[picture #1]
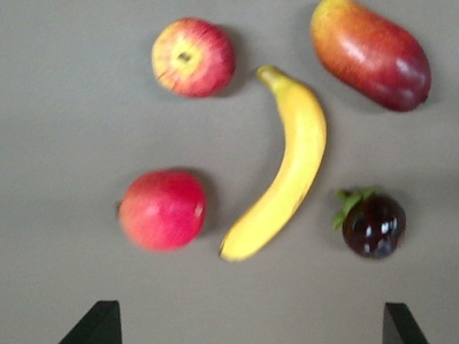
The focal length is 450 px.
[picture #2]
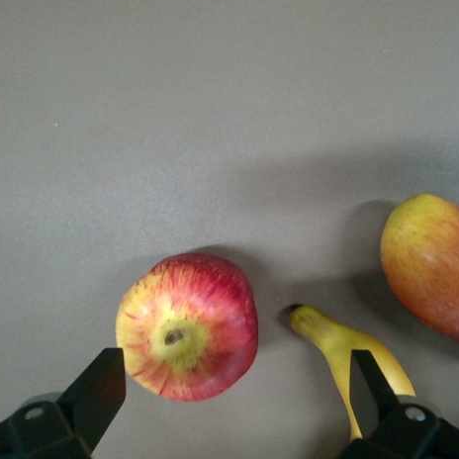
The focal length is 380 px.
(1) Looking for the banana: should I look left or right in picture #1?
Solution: Right
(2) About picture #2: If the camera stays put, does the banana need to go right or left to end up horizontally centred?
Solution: Left
